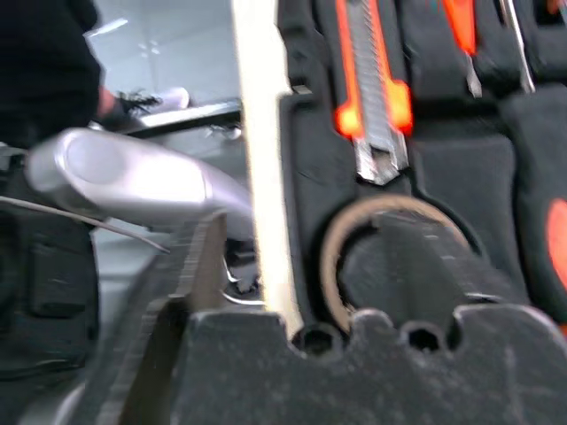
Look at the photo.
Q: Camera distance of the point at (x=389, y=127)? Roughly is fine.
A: 14 cm
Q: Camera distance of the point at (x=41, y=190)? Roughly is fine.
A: 32 cm
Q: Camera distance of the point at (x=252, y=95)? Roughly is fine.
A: 18 cm
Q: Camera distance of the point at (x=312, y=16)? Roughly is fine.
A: 16 cm
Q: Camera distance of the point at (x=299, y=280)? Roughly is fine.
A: 12 cm
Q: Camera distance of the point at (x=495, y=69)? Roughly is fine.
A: 14 cm
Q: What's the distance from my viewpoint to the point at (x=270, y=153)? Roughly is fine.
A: 16 cm
